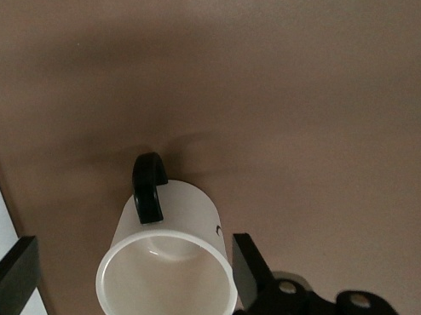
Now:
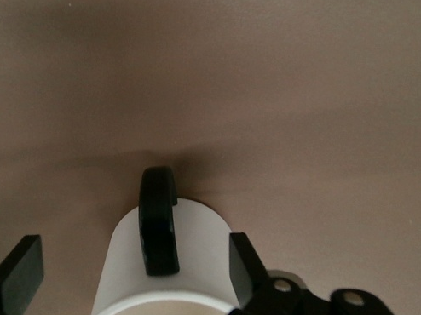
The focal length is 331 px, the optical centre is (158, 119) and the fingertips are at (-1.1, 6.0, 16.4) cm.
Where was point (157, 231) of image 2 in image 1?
[145, 191]
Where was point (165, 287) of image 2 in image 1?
[153, 229]
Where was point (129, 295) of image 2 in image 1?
[127, 236]
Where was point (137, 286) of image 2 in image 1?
[133, 231]
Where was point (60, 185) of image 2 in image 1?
[80, 176]
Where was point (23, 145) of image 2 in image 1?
[51, 148]
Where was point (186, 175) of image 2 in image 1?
[174, 161]
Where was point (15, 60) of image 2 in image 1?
[43, 87]
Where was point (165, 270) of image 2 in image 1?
[153, 218]
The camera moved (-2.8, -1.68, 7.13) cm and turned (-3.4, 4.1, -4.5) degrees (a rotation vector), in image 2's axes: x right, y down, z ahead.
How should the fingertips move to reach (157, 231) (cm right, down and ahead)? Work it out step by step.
Same point in image 1: (145, 191)
Lens distortion: small
With the camera's turn undone = (145, 191) rotated by (3.4, -4.1, 4.5) degrees = (117, 169)
Disparity in y = 169 - 231 = -62 px
Pixels from centre = 169 - 119 = 50 px
Depth = (focal length * move down - pixels from centre * move ahead) / disparity = (331 * (-1.68) - 50 * 7.13) / (-62) = (-556.08 - 356.5) / (-62) = -912.58 / (-62) = 14.7 cm
Right of the camera = (x - centre x) * depth / focal length = (157 - 158) * 14.7 / 331 = 0.0 cm
Down from the camera = (y - centre y) * depth / focal length = (231 - 119) * 14.7 / 331 = 5.0 cm
From the fingertips = (right, down, depth) - fingertips = (0.0, 5.0, 14.7) - (-1.1, 6.0, 16.4) = (1.1, -1.0, -1.7) cm
Would closing now pinch that exact spot? maybe
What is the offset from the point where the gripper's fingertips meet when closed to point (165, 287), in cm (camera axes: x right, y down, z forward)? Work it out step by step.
Same point in image 1: (153, 229)
Lens distortion: small
With the camera's turn undone = (153, 229) rotated by (3.4, -4.1, 4.5) degrees = (122, 206)
Disparity in y = 206 - 287 = -81 px
Pixels from centre = 206 - 119 = 87 px
Depth = (focal length * move down - pixels from centre * move ahead) / disparity = (331 * (-1.68) - 87 * 7.13) / (-81) = (-556.08 - 620.31) / (-81) = -1176.39 / (-81) = 14.5 cm
Right of the camera = (x - centre x) * depth / focal length = (165 - 158) * 14.5 / 331 = 0.3 cm
Down from the camera = (y - centre y) * depth / focal length = (287 - 119) * 14.5 / 331 = 7.4 cm
From the fingertips = (right, down, depth) - fingertips = (0.3, 7.4, 14.5) - (-1.1, 6.0, 16.4) = (1.4, 1.4, -1.9) cm
Would closing now pinch that exact spot? maybe
